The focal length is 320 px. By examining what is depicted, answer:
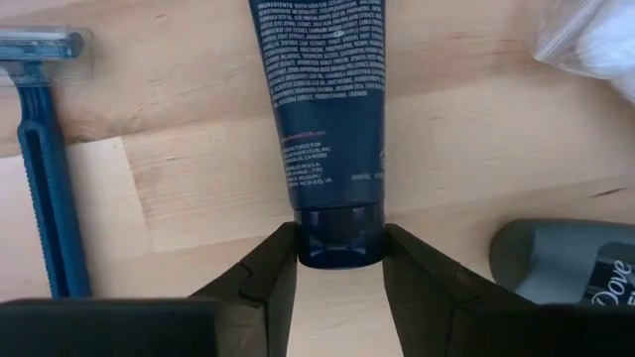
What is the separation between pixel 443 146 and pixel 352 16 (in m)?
0.055

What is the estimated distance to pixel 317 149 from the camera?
9.3cm

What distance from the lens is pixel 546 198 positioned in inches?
4.66

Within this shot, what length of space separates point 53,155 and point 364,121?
0.109m

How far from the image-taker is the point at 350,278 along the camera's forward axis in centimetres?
12.5

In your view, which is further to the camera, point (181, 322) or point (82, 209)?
point (82, 209)

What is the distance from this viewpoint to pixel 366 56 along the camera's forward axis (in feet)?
0.303

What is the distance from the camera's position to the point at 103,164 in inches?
4.67

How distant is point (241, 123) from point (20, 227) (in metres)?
0.096

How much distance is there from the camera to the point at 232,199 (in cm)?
12.0

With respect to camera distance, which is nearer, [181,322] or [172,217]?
[181,322]

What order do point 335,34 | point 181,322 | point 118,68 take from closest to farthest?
point 181,322 → point 335,34 → point 118,68

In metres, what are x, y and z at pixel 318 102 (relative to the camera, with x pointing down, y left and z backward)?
(-0.022, -0.001, -0.093)

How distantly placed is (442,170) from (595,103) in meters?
0.058

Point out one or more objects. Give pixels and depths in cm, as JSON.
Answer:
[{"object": "dark navy tube", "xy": [322, 109], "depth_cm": 9.2}, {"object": "grey oval case", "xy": [566, 263], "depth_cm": 9.9}, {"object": "blue razor", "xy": [45, 170], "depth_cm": 11.4}]

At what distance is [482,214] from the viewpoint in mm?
120

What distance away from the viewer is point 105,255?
4.93 inches

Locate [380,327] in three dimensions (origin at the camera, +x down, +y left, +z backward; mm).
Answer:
(59, -27, -129)
